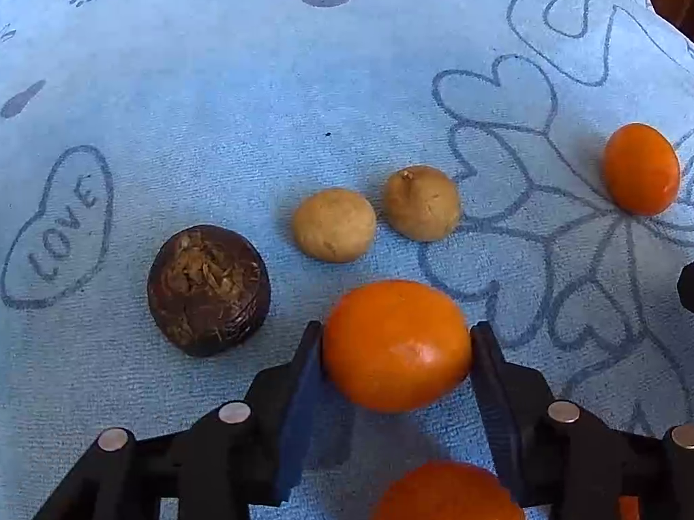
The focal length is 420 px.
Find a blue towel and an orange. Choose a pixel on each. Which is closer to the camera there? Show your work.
Blue towel: at (237, 69), depth ≈ 19.5 cm
Orange: at (397, 345), depth ≈ 10.0 cm
Comparison: 10.0 < 19.5
Closer: orange
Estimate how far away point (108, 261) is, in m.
0.13
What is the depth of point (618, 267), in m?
0.15
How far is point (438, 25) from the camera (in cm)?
23.7
